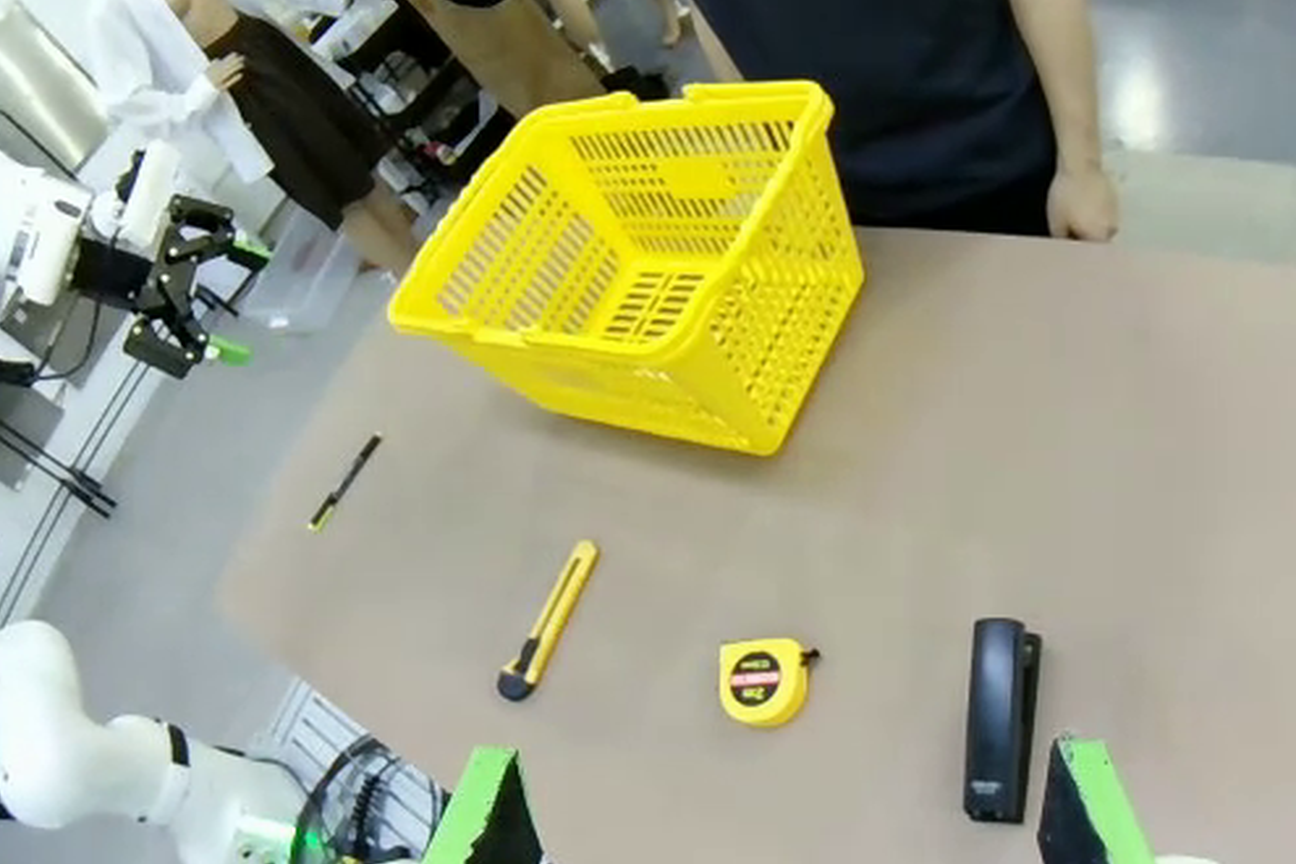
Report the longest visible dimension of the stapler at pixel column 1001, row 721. Estimated 4.6 in.
